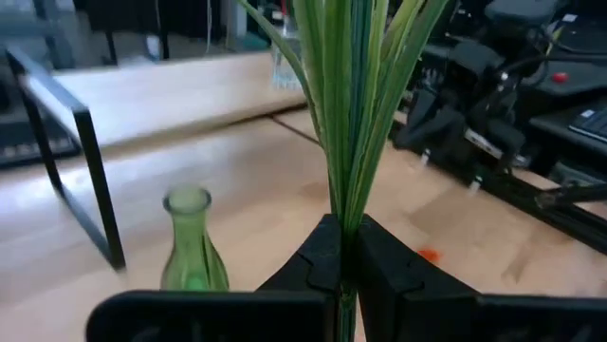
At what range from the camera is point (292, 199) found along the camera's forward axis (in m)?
0.464

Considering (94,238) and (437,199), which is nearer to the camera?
(94,238)

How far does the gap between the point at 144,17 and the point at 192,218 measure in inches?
150.03

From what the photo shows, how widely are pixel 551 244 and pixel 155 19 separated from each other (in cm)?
391.5

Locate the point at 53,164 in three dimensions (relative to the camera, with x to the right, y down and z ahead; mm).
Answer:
(-342, -12, 411)

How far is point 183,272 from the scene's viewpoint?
0.879 feet

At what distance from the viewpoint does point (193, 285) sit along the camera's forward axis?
270 millimetres

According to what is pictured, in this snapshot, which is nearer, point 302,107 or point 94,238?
point 94,238

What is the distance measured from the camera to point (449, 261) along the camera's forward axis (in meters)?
0.403

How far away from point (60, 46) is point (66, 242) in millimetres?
3121

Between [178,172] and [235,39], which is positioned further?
[235,39]

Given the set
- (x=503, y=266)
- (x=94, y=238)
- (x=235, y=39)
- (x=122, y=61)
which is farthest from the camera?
(x=235, y=39)

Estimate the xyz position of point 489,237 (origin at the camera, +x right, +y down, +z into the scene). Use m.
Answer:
(0.275, 0.094, 0.457)

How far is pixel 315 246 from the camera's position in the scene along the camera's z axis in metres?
0.077

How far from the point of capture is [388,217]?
464 mm

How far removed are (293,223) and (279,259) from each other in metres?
0.067

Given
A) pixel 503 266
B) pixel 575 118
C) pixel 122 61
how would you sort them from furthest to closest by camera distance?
pixel 122 61
pixel 575 118
pixel 503 266

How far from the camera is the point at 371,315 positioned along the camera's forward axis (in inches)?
2.89

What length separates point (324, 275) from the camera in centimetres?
6.3

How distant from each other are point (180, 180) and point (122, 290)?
0.633 feet

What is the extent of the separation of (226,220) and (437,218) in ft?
1.051

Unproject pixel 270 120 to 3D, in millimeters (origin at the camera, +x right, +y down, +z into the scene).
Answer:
(-79, -120, 688)

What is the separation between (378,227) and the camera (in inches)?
3.55
